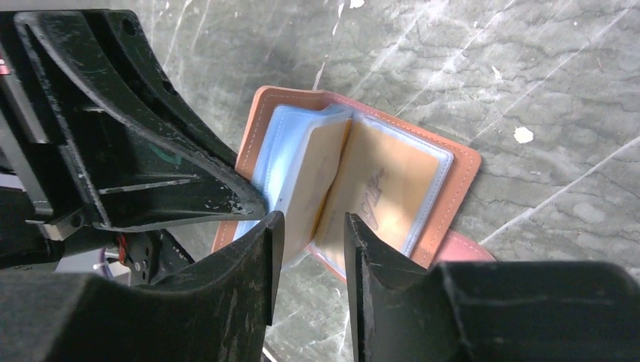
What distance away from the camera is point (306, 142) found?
0.149 m

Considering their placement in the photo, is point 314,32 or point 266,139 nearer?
point 266,139

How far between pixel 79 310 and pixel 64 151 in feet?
0.488

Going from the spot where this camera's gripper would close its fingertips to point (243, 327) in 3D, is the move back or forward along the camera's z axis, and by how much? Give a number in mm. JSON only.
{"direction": "back", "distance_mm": 69}

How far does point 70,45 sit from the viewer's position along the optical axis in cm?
13.0

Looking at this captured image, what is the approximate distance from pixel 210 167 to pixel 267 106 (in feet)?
0.133

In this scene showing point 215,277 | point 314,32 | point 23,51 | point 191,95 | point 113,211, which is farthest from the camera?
point 191,95

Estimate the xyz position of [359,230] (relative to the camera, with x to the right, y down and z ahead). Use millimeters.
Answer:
(12, 18, 118)

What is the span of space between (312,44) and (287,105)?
0.075 meters

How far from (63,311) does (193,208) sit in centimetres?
14.6

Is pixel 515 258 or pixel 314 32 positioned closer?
pixel 515 258

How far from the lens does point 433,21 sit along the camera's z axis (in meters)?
0.158

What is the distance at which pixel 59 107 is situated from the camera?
0.135m

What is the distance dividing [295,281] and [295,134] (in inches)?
5.22

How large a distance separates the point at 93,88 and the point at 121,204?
2.38 inches

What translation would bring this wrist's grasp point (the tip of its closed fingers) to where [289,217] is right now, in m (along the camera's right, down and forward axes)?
(-0.014, 0.001, 0.024)

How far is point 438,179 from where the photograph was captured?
158 millimetres

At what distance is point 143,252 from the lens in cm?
36.0

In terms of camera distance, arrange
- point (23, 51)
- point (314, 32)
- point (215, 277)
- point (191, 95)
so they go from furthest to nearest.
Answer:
1. point (191, 95)
2. point (314, 32)
3. point (23, 51)
4. point (215, 277)

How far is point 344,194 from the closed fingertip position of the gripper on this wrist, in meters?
0.053

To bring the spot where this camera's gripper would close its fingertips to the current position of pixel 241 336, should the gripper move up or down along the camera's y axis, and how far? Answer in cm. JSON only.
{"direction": "down", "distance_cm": 1.9}

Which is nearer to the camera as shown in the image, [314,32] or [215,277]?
[215,277]

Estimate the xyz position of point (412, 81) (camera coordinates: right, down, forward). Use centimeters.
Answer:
(4.5, -5.1, 16.9)

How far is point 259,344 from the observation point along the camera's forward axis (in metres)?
0.098

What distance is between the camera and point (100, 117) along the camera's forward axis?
15.2 centimetres

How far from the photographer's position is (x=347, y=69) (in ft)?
0.626

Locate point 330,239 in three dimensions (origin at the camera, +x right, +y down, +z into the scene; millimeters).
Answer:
(3, 39, 211)
